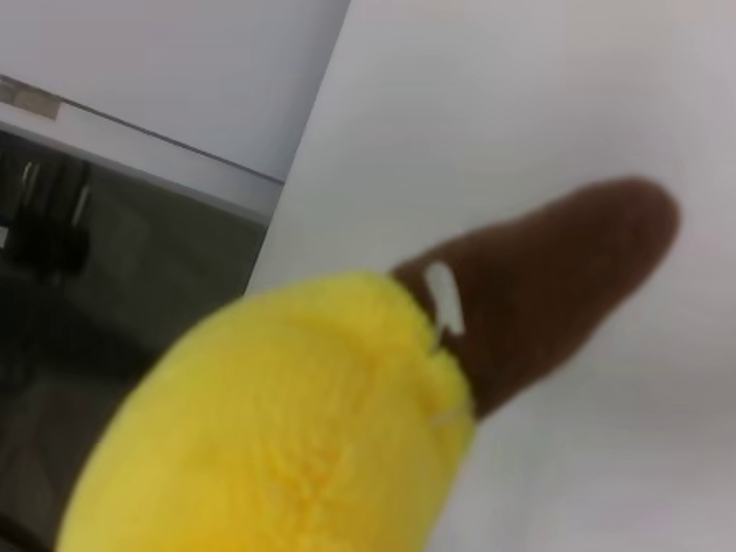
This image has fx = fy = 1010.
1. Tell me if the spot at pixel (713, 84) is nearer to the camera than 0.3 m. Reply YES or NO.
NO
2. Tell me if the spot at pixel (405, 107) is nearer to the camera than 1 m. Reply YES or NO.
YES
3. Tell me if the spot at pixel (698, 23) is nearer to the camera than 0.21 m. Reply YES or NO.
NO
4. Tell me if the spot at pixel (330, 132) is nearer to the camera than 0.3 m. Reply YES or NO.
NO
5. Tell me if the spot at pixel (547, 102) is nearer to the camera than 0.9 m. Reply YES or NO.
YES
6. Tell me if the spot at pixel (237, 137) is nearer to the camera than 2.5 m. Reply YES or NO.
YES
